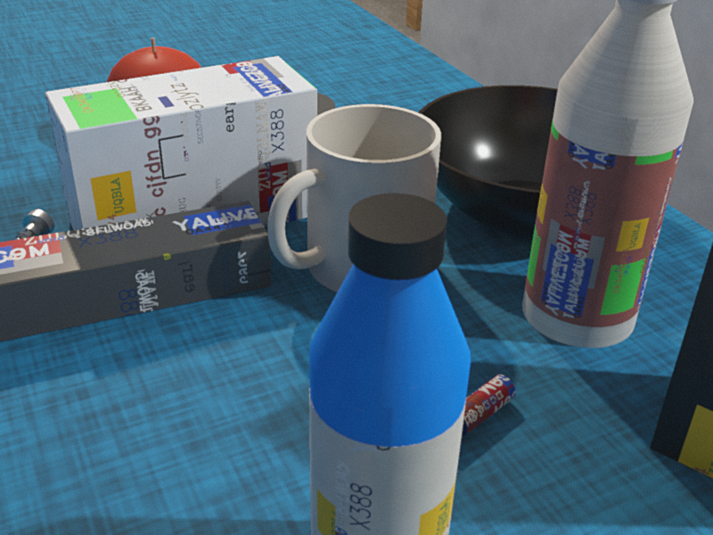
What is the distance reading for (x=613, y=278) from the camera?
46.0 centimetres

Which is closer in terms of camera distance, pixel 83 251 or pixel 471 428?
pixel 471 428

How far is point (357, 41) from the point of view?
89.8 centimetres

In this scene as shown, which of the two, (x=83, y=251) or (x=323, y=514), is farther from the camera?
(x=83, y=251)

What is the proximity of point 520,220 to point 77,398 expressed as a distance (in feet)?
0.930

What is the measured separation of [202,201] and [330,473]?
0.964 ft

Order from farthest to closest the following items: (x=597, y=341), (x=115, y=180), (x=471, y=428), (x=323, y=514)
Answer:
1. (x=115, y=180)
2. (x=597, y=341)
3. (x=471, y=428)
4. (x=323, y=514)

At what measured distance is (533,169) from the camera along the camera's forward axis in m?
0.650

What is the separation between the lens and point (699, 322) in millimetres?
374

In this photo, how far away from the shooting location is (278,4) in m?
0.994

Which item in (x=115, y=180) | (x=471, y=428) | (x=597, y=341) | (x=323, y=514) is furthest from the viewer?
(x=115, y=180)

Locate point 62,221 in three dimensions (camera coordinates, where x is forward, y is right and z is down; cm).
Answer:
(58.6, -20.2, -3.2)

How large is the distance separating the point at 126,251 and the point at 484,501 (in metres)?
0.243

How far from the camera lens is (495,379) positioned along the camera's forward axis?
17.41 inches

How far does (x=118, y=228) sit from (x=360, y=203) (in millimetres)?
281

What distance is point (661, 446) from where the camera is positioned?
1.367 feet

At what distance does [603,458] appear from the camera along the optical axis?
1.366 ft

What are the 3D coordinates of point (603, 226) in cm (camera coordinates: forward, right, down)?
(44.2, 12.8, -2.1)

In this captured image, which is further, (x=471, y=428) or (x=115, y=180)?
(x=115, y=180)

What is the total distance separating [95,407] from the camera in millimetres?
437

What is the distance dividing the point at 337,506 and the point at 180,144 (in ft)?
0.955

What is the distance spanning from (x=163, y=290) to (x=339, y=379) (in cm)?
25.3

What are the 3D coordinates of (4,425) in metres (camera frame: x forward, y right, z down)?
(0.425, -0.176, 0.079)
